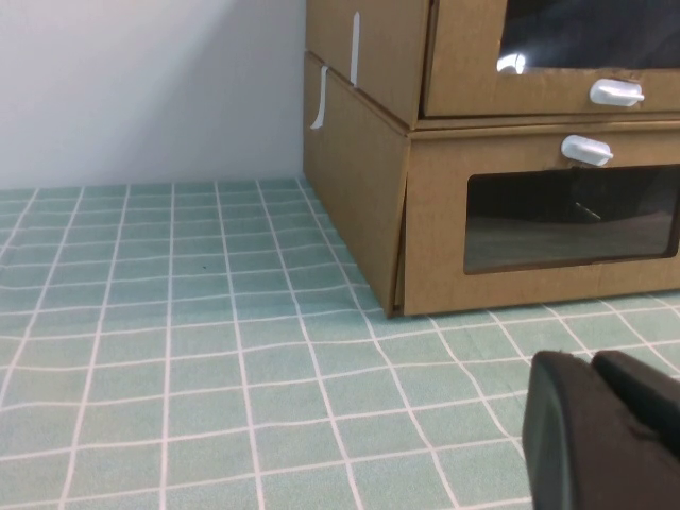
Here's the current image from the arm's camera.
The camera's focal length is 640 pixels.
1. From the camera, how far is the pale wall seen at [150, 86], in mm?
About 670 millimetres from the camera.
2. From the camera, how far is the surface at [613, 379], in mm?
About 103 millimetres from the camera.
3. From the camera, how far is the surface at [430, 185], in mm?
About 433 millimetres from the camera.
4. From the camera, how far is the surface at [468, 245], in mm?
About 461 millimetres from the camera.
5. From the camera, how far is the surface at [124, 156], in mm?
About 693 millimetres from the camera.
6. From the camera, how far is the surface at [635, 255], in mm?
About 504 millimetres from the camera.
